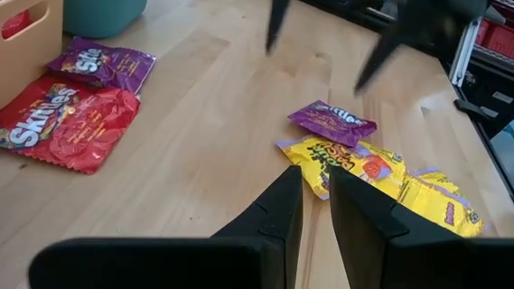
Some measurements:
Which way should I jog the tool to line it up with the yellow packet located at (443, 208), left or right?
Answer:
right
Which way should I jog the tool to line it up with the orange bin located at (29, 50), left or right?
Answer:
left
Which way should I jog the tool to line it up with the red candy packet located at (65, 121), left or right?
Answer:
left
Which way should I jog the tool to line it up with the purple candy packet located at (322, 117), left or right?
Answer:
right
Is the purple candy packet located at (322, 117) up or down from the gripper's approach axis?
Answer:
down
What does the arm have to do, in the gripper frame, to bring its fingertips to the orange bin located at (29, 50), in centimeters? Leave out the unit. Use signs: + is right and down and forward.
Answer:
-19.2, -3.9, 11.0
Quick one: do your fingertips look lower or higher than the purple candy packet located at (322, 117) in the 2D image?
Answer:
lower
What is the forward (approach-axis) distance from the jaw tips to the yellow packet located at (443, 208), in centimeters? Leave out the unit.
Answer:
11.5
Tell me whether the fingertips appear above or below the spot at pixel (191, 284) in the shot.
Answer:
above
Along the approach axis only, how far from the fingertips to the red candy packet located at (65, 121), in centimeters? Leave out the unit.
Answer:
9.2
